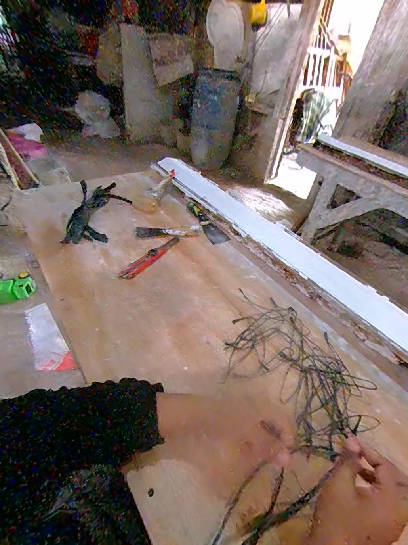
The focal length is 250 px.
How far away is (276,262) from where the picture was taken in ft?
1.951

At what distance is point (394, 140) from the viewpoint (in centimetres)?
171.6

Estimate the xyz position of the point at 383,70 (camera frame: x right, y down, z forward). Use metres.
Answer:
(1.101, -1.236, 1.540)

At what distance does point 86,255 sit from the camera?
592 mm

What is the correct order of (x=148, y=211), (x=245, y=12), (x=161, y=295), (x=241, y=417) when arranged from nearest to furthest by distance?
1. (x=241, y=417)
2. (x=161, y=295)
3. (x=148, y=211)
4. (x=245, y=12)

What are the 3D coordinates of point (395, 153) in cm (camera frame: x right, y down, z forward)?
(133.0, -82.7, 174.5)

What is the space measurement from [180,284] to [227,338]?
15.9cm

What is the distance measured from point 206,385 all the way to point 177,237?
15.18 inches

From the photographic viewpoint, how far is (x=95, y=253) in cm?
59.6

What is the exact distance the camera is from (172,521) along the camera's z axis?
0.294 meters

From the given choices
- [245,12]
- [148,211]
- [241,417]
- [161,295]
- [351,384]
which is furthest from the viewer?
[245,12]

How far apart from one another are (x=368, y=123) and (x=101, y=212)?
1.814 m

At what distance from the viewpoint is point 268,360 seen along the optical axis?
17.66 inches

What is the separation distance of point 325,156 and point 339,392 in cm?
122.3

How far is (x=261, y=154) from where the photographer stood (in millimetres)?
2605

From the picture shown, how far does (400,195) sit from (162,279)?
3.766ft

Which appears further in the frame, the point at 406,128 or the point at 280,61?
the point at 280,61

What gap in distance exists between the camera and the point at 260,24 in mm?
2085

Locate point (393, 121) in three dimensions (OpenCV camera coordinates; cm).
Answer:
(120.9, -95.9, 160.3)

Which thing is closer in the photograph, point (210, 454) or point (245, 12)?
point (210, 454)

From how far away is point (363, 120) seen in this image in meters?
1.626

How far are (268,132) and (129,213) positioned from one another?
2297 mm

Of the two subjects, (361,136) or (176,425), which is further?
(361,136)
